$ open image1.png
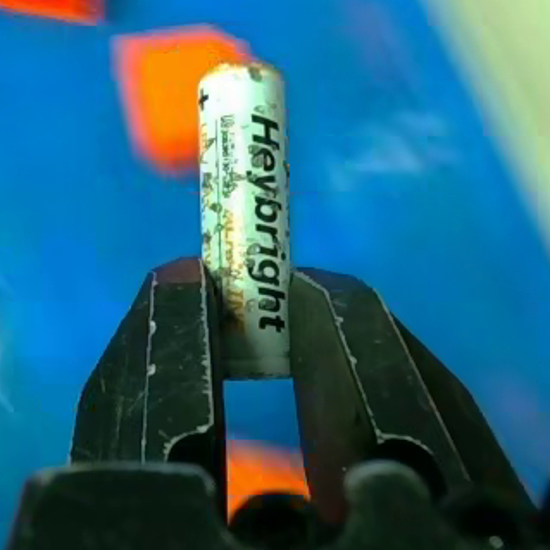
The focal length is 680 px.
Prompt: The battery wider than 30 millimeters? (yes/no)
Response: No.

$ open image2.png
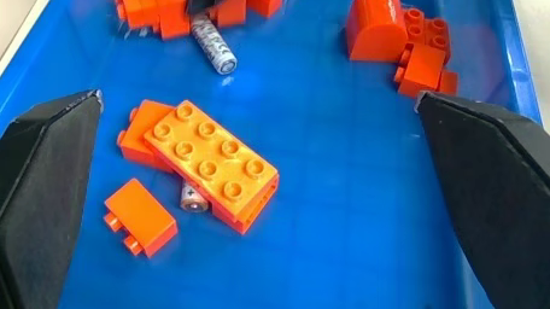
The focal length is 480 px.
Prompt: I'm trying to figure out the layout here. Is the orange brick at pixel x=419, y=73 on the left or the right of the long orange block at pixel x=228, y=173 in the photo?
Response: Right.

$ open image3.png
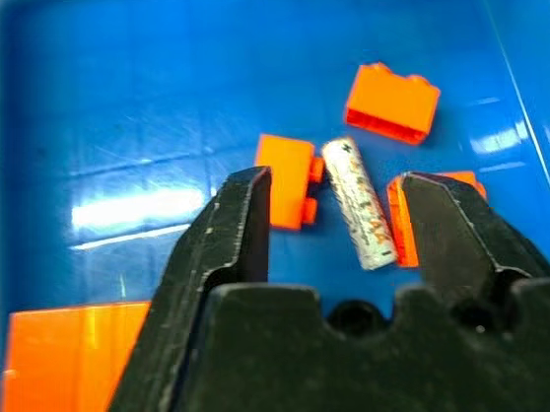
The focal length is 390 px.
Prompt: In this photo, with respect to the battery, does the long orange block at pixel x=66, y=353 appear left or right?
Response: Left.

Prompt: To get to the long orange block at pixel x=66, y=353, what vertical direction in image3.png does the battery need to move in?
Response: Down.

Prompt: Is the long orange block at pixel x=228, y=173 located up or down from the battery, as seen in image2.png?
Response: Down.

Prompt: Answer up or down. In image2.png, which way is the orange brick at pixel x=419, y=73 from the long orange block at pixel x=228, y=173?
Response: Up.

